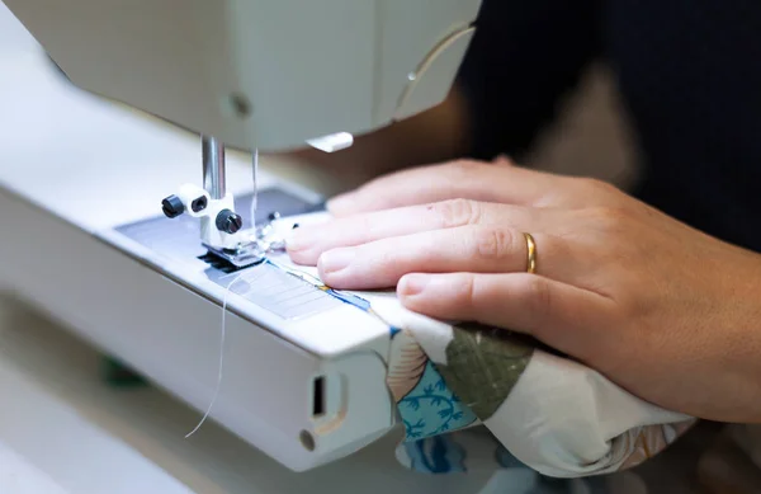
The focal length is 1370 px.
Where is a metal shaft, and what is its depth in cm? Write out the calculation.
Pixel: (213, 166)
Endpoints: (209, 137), (217, 198)
Apparent span = sqrt((217 - 209)^2 + (198 - 137)^2) = 62 px
Real span ≈ 2.1 cm
Depth = focal length * real span / apparent span = 1370 * 2.1 / 62 = 46.4 cm
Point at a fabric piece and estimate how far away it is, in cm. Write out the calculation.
Pixel: (538, 398)
Endpoints: (360, 293), (655, 453)
Apparent span = sqrt((655 - 360)^2 + (453 - 293)^2) = 336 px
Real span ≈ 11.0 cm
Depth = focal length * real span / apparent span = 1370 * 11.0 / 336 = 44.9 cm
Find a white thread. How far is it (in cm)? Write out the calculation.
Pixel: (221, 357)
Endpoints: (187, 438), (240, 273)
Apparent span = sqrt((240 - 187)^2 + (438 - 273)^2) = 173 px
Real span ≈ 6.0 cm
Depth = focal length * real span / apparent span = 1370 * 6.0 / 173 = 47.5 cm
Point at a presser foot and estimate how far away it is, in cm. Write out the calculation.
Pixel: (251, 247)
Endpoints: (212, 254), (282, 238)
Apparent span = sqrt((282 - 212)^2 + (254 - 238)^2) = 72 px
Real span ≈ 2.5 cm
Depth = focal length * real span / apparent span = 1370 * 2.5 / 72 = 47.6 cm
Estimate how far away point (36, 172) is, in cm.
54.8
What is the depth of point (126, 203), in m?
0.527
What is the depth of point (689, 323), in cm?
46.9
